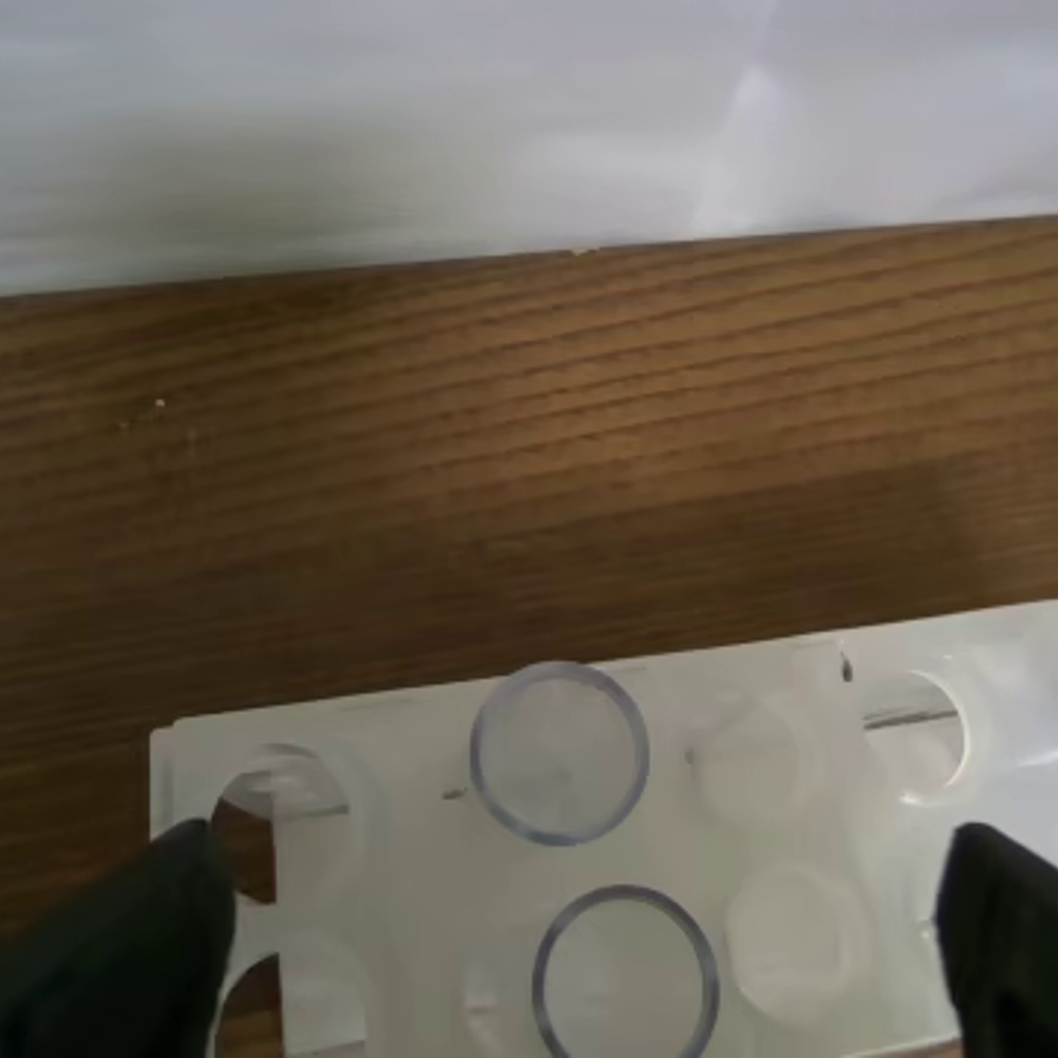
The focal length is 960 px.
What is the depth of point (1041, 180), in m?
0.287
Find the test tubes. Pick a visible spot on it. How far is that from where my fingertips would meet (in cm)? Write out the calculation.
Where the fingertips would meet: pixel (581, 884), depth: about 9.6 cm
Test tubes: pixel (553, 745), depth: about 12.7 cm
Forward = object depth - fingertip depth = 12.7 - 9.6 = 3.1 cm
Right of the fingertips: about -0.4 cm
Down from the fingertips: about -0.7 cm
Straight-line distance = sqrt(forward^2 + right^2 + down^2) = sqrt(3.1^2 + (-0.4)^2 + (-0.7)^2) = 3.2 cm
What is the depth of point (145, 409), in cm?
24.0
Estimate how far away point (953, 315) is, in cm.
28.0
